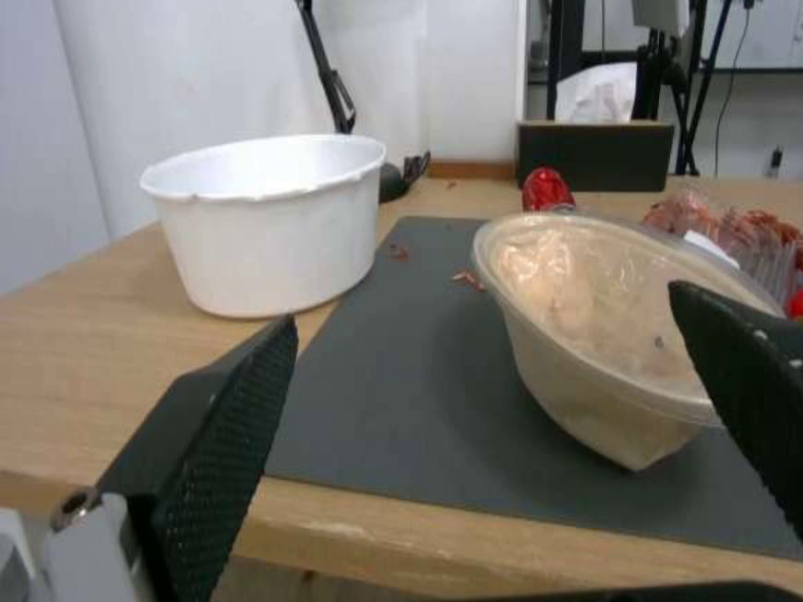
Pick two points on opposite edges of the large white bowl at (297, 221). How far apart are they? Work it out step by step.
True span ≈ 17.8 cm
Edge pixels: (168, 244), (377, 207)
Span in the image = √((377 - 168)² + (244 - 207)²) = 212 px
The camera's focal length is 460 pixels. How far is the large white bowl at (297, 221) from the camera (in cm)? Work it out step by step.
Distance = focal length × true span / span in the image = 460 × 17.8 / 212 = 38.6 cm
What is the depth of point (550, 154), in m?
0.685
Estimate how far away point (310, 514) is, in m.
0.234
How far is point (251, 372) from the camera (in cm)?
9.6
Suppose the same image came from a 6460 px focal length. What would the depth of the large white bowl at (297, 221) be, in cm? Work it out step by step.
Distance = focal length × true span / span in the image = 6460 × 17.8 / 212 = 542.4 cm
